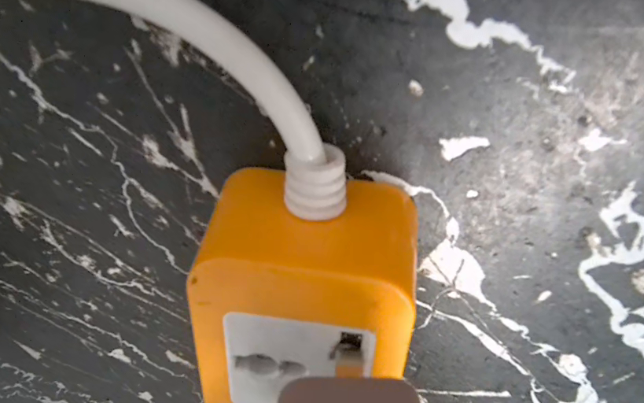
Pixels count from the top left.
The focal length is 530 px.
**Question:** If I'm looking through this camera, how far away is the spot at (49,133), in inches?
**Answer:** 5.1in

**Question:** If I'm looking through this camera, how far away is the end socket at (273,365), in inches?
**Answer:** 4.8in

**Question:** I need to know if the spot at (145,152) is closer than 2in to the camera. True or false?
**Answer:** False

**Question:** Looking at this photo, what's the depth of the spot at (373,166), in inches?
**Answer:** 4.9in

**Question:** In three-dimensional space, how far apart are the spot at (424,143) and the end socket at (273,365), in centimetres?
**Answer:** 5.9cm

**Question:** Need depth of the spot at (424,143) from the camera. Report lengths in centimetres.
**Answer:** 11.8cm

